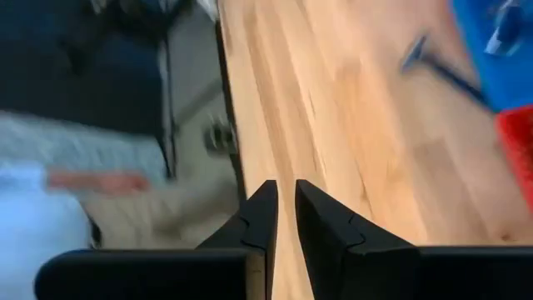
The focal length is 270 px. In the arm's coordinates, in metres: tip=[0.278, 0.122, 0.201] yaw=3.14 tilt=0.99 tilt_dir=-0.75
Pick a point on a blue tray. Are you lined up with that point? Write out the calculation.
Blue tray: at (505, 71)
Going straight down, the gripper lands at: (447, 207)
Error right in the picture ≈ 0.058 m
Error up in the picture ≈ 0.110 m
Picture right, in the arm's axes = (cos(yaw), sin(yaw)) = (cos(3.14), sin(3.14)) = (-1.000, 0.002)
Picture up, in the arm's axes = (-sin(yaw), cos(yaw)) = (-0.002, -1.000)
Move = error right × picture right + error up × picture up = 0.058 × (-1.000, 0.002) + 0.110 × (-0.002, -1.000) = (-0.058, -0.110) m
Goal = tip + move = (0.278, 0.122) + (-0.058, -0.110) = (0.220, 0.012) m
Length of the move = √((-0.058)² + (-0.110)²) = 0.124 m
Lined up (within 0.02 m)? 0.124 ≥ 0.02, so no
